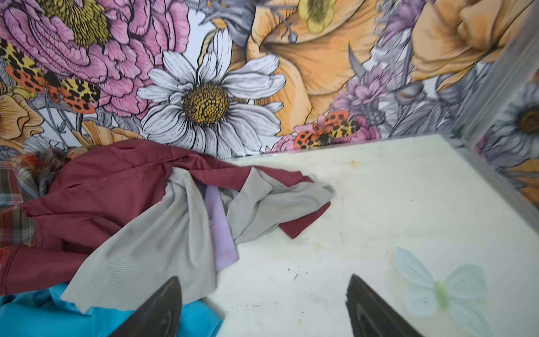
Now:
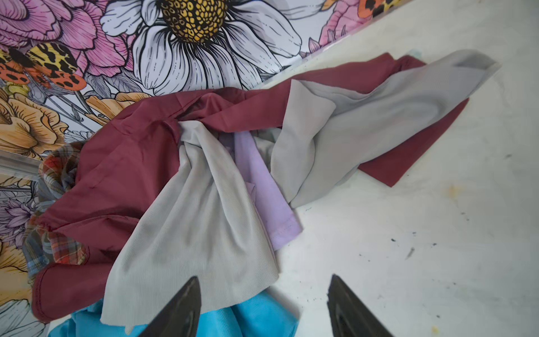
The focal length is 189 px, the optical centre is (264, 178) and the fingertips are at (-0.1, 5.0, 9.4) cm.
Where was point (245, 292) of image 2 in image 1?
[189, 297]
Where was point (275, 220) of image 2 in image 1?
[221, 249]
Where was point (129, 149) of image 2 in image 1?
[135, 175]
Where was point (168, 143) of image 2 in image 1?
[160, 178]
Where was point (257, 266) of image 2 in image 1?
[202, 279]
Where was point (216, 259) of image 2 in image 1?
[172, 268]
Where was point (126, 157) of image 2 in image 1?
[129, 179]
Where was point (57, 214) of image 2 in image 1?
[45, 204]
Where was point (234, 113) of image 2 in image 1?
[213, 173]
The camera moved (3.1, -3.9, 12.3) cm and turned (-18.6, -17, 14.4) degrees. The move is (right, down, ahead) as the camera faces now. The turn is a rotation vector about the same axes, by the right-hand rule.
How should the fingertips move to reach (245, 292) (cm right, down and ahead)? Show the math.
Same point in image 1: (189, 297)
Lens distortion: small
With the camera's turn undone = (189, 297) rotated by (18.6, 17, -14.4) degrees = (273, 226)
Parallax in y = 226 - 292 = -66 px
Pixels from centre = 226 - 178 = 48 px
Depth = (focal length * move down - pixels from centre * move ahead) / parallax = (189 * (-3.9) - 48 * 12.3) / (-66) = (-737.1 - 590.4) / (-66) = -1327.5 / (-66) = 20.1 cm
Right of the camera ≈ -2.0 cm
Down from the camera ≈ 11.3 cm
From the fingertips = (right, down, depth) - fingertips = (-2.0, 11.3, 20.1) - (-0.1, 5.0, 9.4) = (-1.9, 6.3, 10.7) cm
If I closed now, would that point be between the fingertips? no
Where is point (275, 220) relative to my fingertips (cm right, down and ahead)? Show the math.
Same point in image 1: (221, 249)
Lens distortion: small, but non-square pixels can throw off triangulation
Estimated depth ≈ 21.5 cm
Right of the camera ≈ 1.2 cm
Down from the camera ≈ 4.5 cm
From the fingertips = (right, down, depth) - fingertips = (1.2, 4.5, 21.5) - (-0.1, 5.0, 9.4) = (1.3, -0.5, 12.1) cm
If I closed now, would that point be between the fingertips? no
